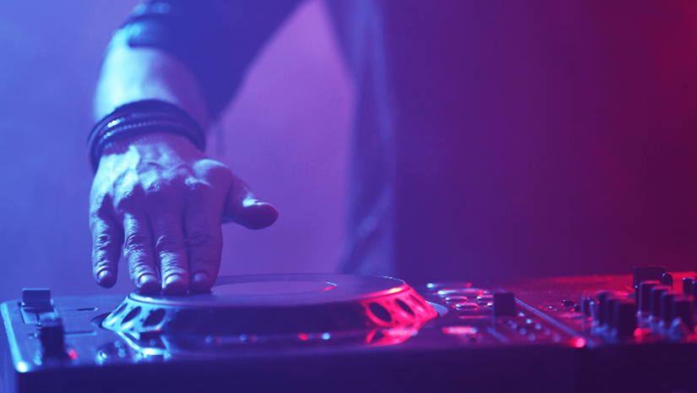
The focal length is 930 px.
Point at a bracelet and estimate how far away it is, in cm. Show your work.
Location: (142, 125)
Edge pixels: (89, 133), (195, 120)
Span in the image = sqrt((195 - 89)^2 + (133 - 120)^2) = 107 px
Real span ≈ 6.8 cm
Distance from the camera = focal length * real span / span in the image = 930 * 6.8 / 107 = 59.1 cm
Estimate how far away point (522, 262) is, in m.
0.781
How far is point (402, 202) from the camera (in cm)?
82.3
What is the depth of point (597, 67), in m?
0.766
